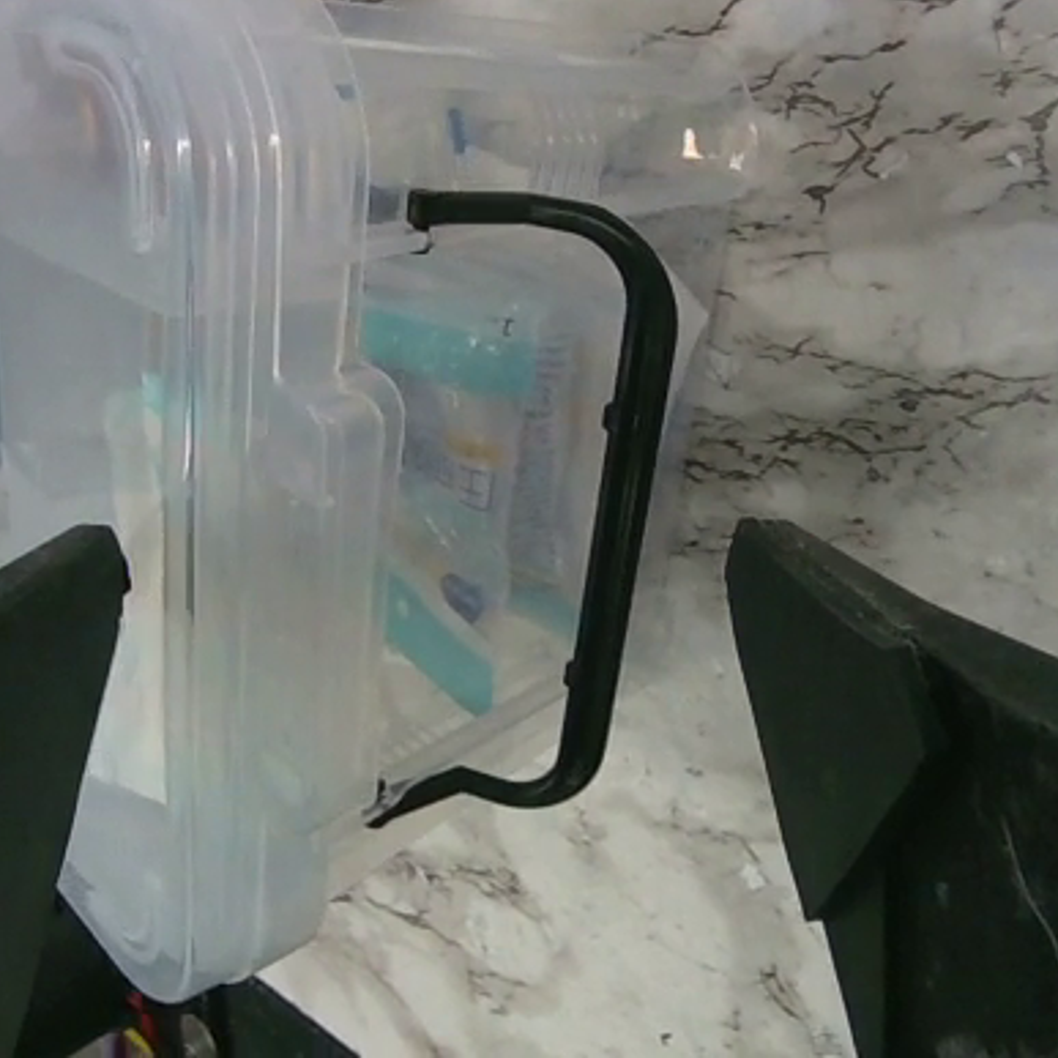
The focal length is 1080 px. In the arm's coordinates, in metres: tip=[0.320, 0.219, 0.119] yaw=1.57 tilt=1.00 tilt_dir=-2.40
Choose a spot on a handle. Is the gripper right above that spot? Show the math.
Handle: pixel (649, 321)
Where the gripper would land: (426, 538)
Error right in the picture ~ 0.012 m
Error up in the picture ~ 0.028 m
Picture right, in the arm's axes = (cos(yaw), sin(yaw)) = (cos(1.57), sin(1.57)) = (0.001, 1.000)
Picture up, in the arm's axes = (-sin(yaw), cos(yaw)) = (-1.000, 0.001)
Move = error right * picture right + error up * picture up = 0.012 * (0.001, 1.000) + 0.028 * (-1.000, 0.001) = (-0.028, 0.012) m
New position = tip + move = (0.320, 0.219) + (-0.028, 0.012) = (0.292, 0.231) m
Distance to move = sqrt((-0.028)**2 + 0.012**2) = 0.030 m
Lined up (within 0.02 m)? 0.030 >= 0.02, so no
